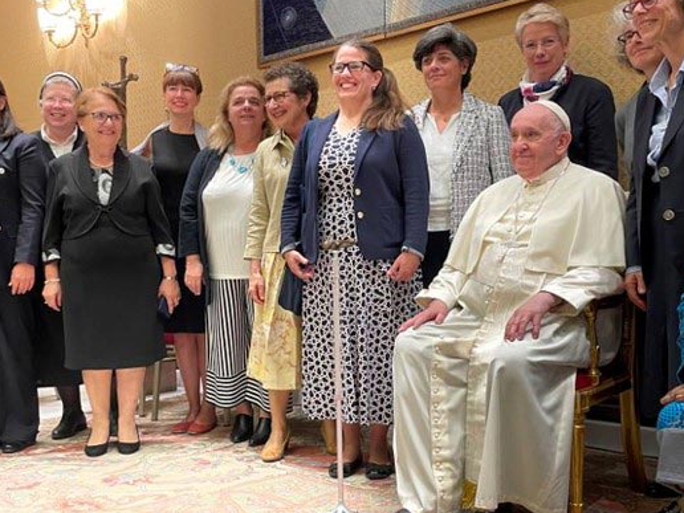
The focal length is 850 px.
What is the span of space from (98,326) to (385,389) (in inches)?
56.3

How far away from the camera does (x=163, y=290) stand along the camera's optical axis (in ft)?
13.8

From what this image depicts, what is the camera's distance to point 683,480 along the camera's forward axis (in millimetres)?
1841

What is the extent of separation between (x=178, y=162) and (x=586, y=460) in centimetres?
254

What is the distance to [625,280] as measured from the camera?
3.07m

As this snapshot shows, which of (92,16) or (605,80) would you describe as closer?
(605,80)

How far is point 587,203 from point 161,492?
200cm

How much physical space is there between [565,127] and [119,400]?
246cm

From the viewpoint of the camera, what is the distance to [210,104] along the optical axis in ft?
20.5

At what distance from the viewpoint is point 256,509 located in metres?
3.17

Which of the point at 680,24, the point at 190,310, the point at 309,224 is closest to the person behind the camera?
the point at 680,24

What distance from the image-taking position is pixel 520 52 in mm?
4314

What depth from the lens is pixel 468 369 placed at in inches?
117

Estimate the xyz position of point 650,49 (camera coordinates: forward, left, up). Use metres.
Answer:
(3.12, -1.10, 0.73)

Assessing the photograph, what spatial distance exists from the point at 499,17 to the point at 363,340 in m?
1.88

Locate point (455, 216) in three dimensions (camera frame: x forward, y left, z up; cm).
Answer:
(366, -48, 17)

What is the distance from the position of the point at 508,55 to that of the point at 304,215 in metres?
1.46

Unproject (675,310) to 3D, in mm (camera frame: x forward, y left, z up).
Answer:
(2821, -1089, -179)

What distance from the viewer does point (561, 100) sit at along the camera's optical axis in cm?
356

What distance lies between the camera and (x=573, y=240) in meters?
3.02

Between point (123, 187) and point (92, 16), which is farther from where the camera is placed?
point (92, 16)

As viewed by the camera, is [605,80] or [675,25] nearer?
[675,25]

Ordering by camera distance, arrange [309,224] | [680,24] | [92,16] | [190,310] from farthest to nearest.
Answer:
[92,16]
[190,310]
[309,224]
[680,24]
